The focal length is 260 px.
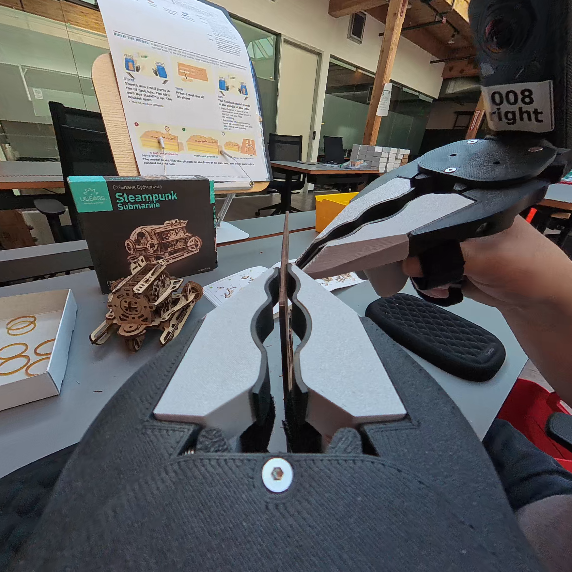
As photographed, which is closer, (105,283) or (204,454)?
(204,454)

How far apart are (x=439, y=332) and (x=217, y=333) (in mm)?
379

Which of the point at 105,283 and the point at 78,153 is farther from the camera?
the point at 78,153

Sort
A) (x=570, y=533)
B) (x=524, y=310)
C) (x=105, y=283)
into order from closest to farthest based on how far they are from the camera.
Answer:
(x=524, y=310) → (x=570, y=533) → (x=105, y=283)

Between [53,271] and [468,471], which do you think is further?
[53,271]

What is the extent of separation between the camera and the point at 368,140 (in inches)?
180.84

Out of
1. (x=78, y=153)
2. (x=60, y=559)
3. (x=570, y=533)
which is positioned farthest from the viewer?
(x=78, y=153)

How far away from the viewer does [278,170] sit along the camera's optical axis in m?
2.79

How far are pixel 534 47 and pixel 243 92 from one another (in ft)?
2.01

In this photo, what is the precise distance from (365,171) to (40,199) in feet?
9.07

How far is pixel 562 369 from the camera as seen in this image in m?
0.21

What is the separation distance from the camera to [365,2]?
409.5 centimetres

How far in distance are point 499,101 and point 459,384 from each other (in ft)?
0.96

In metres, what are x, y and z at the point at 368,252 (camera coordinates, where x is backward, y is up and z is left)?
(-0.146, 0.018, -0.046)

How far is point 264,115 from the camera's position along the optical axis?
4.63m

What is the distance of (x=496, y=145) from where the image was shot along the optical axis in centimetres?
16.7

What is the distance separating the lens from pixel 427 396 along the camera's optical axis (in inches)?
2.66

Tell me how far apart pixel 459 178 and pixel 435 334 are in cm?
27.5

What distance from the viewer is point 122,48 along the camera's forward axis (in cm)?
46.5

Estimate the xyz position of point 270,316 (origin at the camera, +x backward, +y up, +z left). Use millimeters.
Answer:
(-107, -13, 6)

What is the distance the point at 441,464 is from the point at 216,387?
55 mm

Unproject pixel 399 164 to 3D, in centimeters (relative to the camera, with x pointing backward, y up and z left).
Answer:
(-342.4, 155.1, -145.5)

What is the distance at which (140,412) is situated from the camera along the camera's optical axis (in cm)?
6.5
